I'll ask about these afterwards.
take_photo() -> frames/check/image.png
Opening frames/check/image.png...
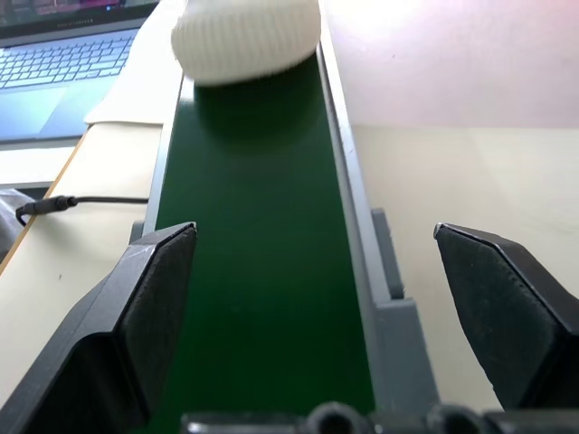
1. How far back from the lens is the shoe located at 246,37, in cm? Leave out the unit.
19.0
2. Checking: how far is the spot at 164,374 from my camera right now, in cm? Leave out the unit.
7.4
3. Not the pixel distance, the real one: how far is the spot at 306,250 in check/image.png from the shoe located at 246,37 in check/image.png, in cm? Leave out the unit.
12.4
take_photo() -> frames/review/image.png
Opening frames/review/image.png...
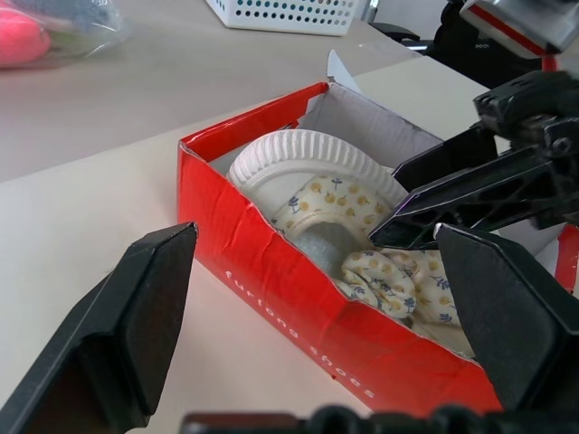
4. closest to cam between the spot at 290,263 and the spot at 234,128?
spot at 290,263
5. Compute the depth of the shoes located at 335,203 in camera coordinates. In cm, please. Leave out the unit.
18.0
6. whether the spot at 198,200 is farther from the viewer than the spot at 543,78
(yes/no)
yes
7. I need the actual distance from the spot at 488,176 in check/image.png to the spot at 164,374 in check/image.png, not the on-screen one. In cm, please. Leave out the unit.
19.5
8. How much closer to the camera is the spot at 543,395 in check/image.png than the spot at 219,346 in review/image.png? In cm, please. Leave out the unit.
12.3
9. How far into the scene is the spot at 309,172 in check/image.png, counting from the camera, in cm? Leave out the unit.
17.0
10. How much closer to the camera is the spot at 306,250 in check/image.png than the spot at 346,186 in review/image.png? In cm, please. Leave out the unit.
4.0
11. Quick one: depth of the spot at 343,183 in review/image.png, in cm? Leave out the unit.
18.4
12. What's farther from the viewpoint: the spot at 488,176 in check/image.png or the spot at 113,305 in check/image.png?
spot at 488,176 in check/image.png
